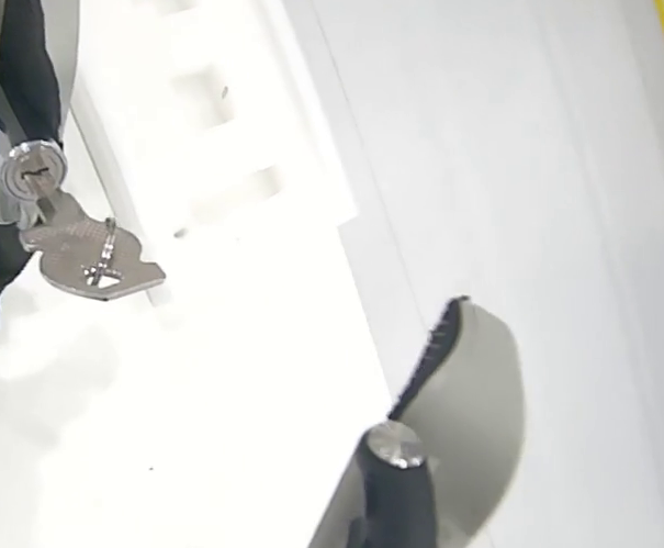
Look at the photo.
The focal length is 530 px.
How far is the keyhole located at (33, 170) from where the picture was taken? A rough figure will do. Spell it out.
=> one hundred twenty-nine millimetres
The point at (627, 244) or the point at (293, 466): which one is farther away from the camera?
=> the point at (627, 244)
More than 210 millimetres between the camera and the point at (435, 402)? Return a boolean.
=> false
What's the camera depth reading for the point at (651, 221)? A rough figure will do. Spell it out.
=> two thousand two hundred seventy-five millimetres
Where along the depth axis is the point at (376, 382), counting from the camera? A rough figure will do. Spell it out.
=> five hundred sixty-three millimetres
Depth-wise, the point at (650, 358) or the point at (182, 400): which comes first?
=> the point at (182, 400)
